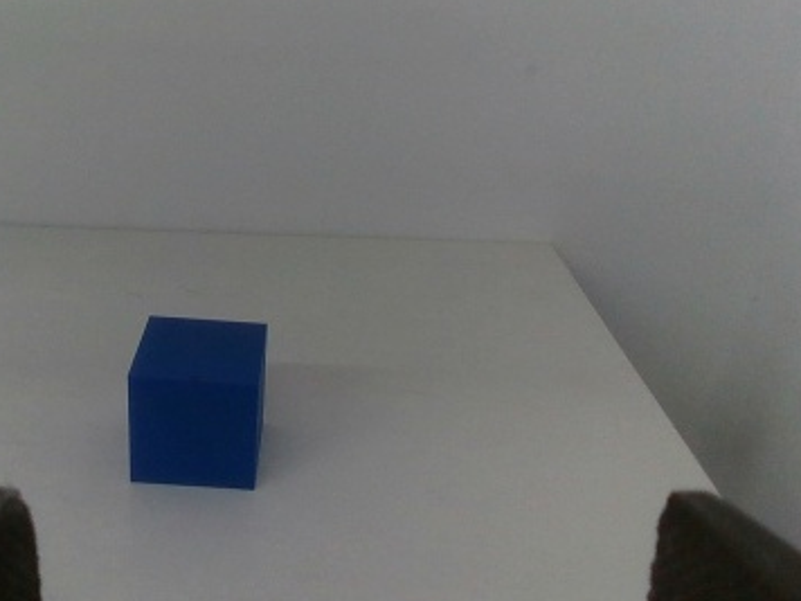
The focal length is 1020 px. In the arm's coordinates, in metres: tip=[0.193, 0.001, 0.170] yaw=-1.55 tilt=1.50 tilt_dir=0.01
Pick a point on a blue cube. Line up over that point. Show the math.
Blue cube: pixel (196, 404)
Spot straight below the gripper: below the image
Gap right in the image ≈ -0.035 m
Gap up in the image ≈ 0.246 m
Image right, in the arm's axes = (cos(yaw), sin(yaw)) = (cos(-1.55), sin(-1.55)) = (0.021, -1.000)
Image up, in the arm's axes = (-sin(yaw), cos(yaw)) = (1.000, 0.021)
Move = gap right × image right + gap up × image up = -0.035 × (0.021, -1.000) + 0.246 × (1.000, 0.021) = (0.245, 0.040) m
Goal = tip + move = (0.193, 0.001) + (0.245, 0.040) = (0.438, 0.041) m
Length of the move = √(0.245² + 0.040²) = 0.248 m
Lined up before the move (within 0.02 m)? 0.248 ≥ 0.02, so no
